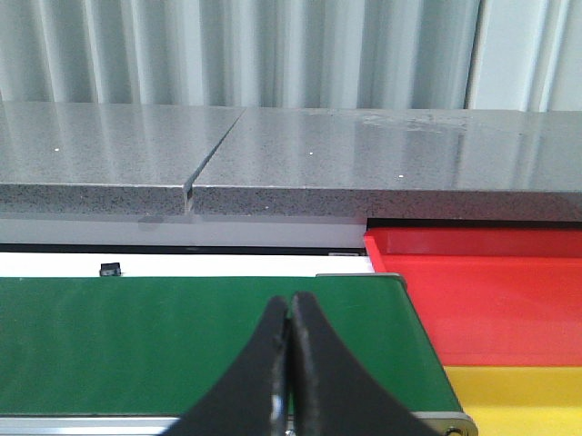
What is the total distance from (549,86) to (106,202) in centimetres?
100.6

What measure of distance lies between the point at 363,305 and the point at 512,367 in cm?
12.1

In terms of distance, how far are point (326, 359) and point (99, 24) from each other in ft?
3.883

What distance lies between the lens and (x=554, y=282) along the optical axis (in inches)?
20.43

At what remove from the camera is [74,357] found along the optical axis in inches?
11.63

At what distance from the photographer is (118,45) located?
1.106 metres

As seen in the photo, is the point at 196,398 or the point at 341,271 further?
the point at 341,271

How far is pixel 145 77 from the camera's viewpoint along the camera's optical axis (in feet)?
3.622

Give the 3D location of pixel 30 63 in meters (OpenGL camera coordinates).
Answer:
(-0.637, 0.357, -1.117)

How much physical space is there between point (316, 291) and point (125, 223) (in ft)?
0.987

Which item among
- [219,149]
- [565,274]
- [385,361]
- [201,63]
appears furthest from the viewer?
[201,63]

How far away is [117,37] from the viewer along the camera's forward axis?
109.9 cm

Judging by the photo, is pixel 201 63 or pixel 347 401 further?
pixel 201 63

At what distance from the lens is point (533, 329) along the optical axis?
1.427 ft

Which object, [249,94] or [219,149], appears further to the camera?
[249,94]

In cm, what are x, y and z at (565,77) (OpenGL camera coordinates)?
(64.2, 30.1, -104.8)

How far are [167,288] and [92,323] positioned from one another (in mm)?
64

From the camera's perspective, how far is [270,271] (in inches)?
21.19

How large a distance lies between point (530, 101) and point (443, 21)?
0.281 meters

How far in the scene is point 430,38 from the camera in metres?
1.058

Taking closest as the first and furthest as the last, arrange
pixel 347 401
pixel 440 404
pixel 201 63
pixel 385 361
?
pixel 347 401
pixel 440 404
pixel 385 361
pixel 201 63

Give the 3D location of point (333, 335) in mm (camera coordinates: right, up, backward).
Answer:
(9, -26, -91)

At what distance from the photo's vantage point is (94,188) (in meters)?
0.532
